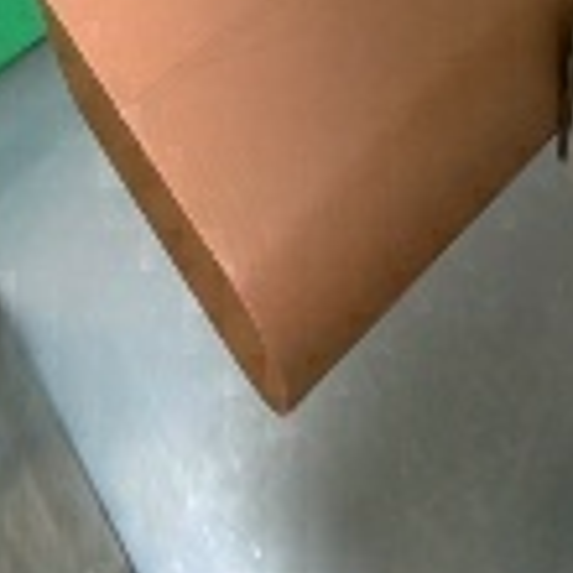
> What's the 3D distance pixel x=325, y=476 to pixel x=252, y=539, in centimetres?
Close to 2.1 cm.
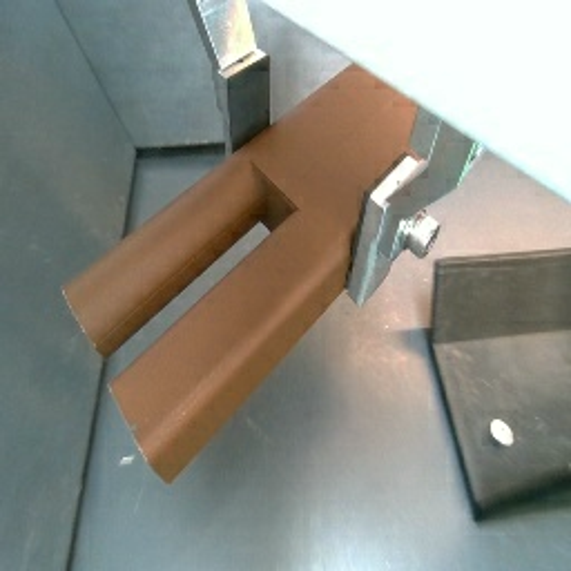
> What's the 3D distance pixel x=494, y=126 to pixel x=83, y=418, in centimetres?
Close to 21.0 cm.
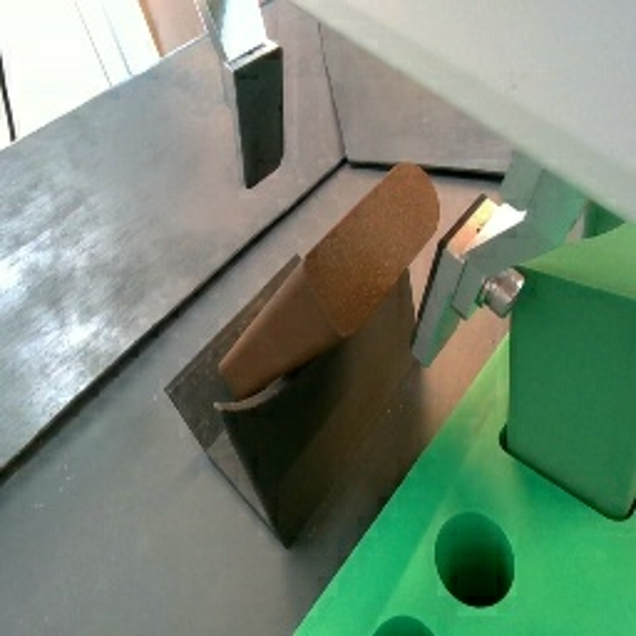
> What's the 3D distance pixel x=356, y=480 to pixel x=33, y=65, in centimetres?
Close to 51.0 cm.
